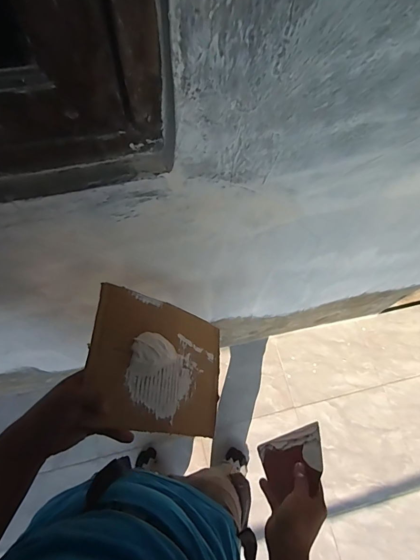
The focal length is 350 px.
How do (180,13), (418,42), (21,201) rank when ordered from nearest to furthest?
(180,13) < (418,42) < (21,201)

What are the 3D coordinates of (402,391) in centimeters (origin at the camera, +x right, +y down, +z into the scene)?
(81.3, 47.3, 144.8)

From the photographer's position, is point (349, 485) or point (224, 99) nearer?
point (224, 99)

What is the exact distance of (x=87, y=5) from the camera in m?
0.266

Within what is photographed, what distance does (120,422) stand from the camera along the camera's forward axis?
0.440m

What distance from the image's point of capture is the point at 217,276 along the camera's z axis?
2.369 feet

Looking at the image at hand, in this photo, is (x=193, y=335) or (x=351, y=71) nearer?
(x=351, y=71)

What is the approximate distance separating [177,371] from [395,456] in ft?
4.113

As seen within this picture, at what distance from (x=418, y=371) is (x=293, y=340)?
537mm

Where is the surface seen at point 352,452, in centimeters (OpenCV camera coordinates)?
(55.7, 67.4, 133.5)

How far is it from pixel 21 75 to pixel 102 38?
0.081 metres

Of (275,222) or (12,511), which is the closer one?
(12,511)

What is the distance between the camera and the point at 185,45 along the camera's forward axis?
276 millimetres

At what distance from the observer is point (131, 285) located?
0.653 meters

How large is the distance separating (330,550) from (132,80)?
1.529m

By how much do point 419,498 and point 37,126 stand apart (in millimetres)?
1649

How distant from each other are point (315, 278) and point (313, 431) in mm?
402

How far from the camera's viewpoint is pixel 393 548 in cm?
121.2

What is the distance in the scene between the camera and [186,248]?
578mm

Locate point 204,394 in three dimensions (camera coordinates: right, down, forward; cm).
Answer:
(-0.9, 18.8, 56.5)

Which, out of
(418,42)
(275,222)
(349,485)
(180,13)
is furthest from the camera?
(349,485)

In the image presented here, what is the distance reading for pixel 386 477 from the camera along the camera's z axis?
4.271ft

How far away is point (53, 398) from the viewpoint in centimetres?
41.5
